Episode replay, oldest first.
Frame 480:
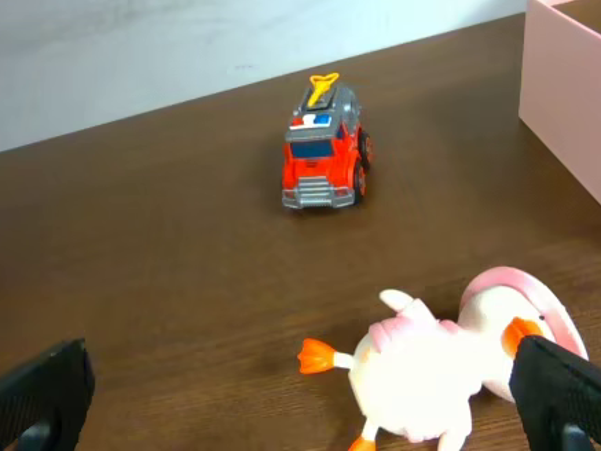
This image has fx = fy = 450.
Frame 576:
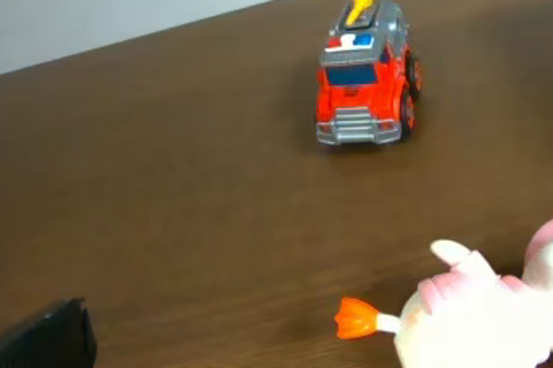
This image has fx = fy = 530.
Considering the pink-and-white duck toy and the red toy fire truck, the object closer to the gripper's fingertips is the pink-and-white duck toy.
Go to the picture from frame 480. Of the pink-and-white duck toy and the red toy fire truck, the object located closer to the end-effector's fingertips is the pink-and-white duck toy.
